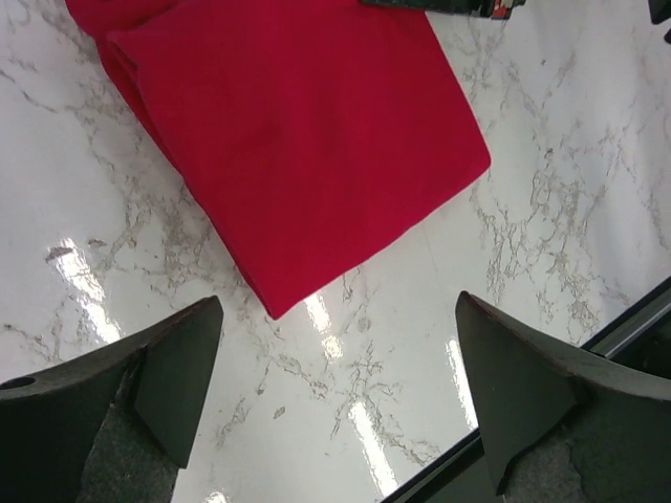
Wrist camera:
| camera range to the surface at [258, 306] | 11 in |
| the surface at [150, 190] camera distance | 10 in |
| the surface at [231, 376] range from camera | 11 in |
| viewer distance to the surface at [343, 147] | 11 in |
